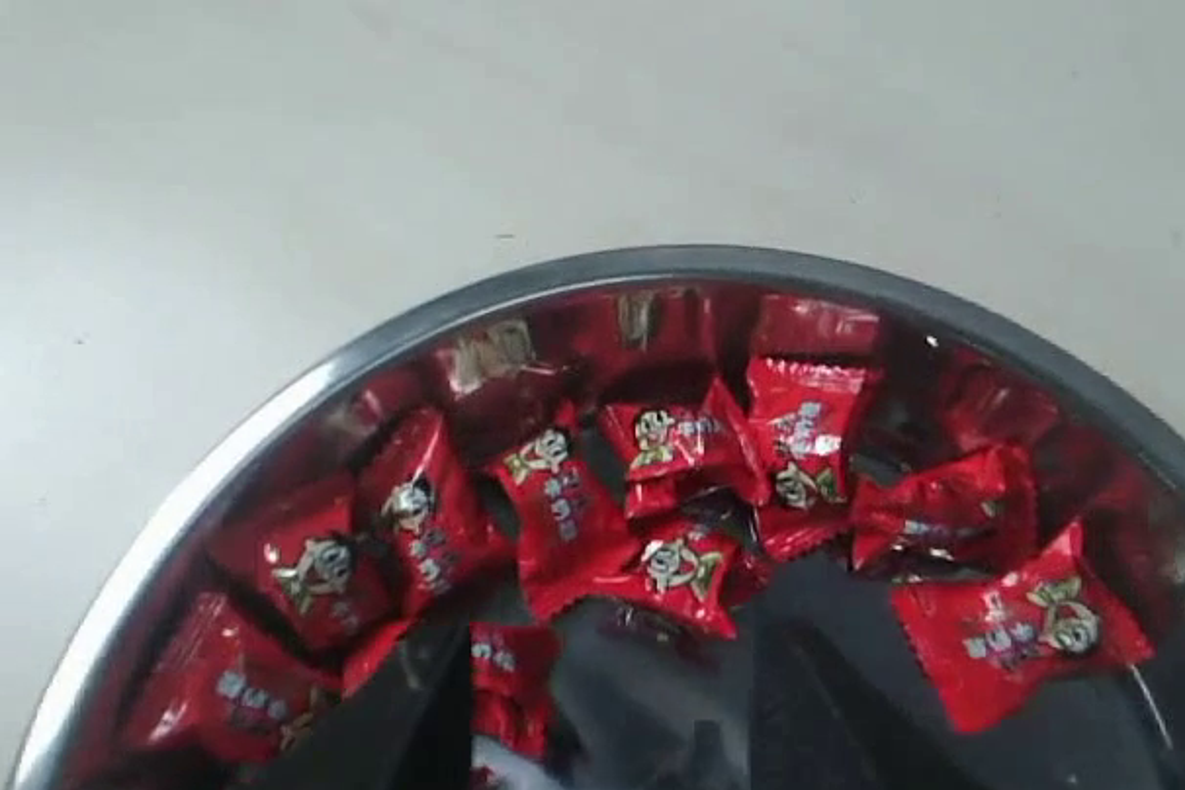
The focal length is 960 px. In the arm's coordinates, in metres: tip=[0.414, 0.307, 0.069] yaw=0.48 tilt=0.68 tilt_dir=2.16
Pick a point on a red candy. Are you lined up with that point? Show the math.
Red candy: at (1023, 630)
Spot straight below the gripper: (644, 710)
Offset right in the picture: about 0.074 m
Offset up in the picture: about 0.016 m
Picture right, in the arm's axes = (cos(yaw), sin(yaw)) = (cos(0.48), sin(0.48)) = (0.887, 0.462)
Picture up, in the arm's axes = (-sin(yaw), cos(yaw)) = (-0.462, 0.887)
Move = offset right * picture right + offset up * picture up = 0.074 * (0.887, 0.462) + 0.016 * (-0.462, 0.887) = (0.058, 0.048) m
New position = tip + move = (0.414, 0.307) + (0.058, 0.048) = (0.472, 0.355) m
Length of the move = sqrt(0.058^2 + 0.048^2) = 0.075 m
Lined up (within 0.02 m)? 0.075 >= 0.02, so no
